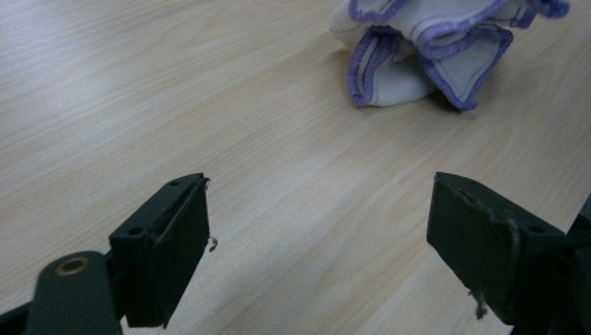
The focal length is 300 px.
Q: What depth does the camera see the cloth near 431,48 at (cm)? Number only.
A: 15.5
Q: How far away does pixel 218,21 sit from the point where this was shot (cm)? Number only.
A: 23.0
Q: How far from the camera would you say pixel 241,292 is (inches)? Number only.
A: 5.0
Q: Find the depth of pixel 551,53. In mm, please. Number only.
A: 246
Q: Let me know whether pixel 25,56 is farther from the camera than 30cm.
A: nope
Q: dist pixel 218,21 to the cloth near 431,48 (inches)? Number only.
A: 6.2
